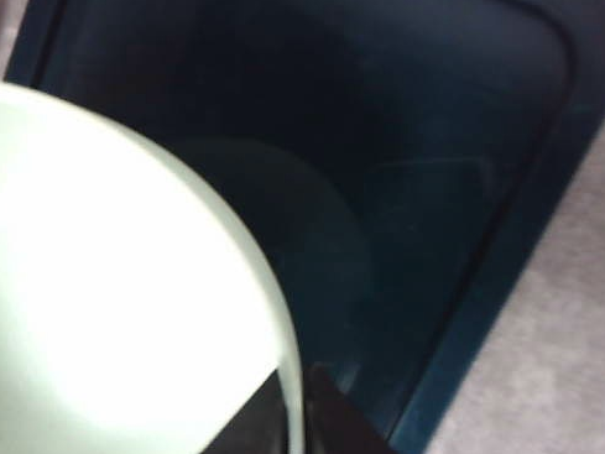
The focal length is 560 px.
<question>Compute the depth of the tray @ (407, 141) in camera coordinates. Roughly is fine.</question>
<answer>The camera is 15 centimeters from the tray @ (407, 141).</answer>
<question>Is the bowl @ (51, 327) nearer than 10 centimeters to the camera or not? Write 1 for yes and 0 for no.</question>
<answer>0</answer>
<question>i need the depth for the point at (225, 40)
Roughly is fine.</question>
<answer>About 16 centimeters.</answer>
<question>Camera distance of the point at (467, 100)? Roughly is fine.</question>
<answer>Close to 15 centimeters.</answer>
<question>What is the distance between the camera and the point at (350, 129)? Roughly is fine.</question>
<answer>That's 15 centimeters.</answer>
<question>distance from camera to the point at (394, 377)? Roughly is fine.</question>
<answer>About 15 centimeters from the camera.</answer>
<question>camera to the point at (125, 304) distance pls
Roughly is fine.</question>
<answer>Around 15 centimeters.</answer>
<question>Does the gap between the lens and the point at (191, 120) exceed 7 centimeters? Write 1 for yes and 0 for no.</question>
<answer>1</answer>
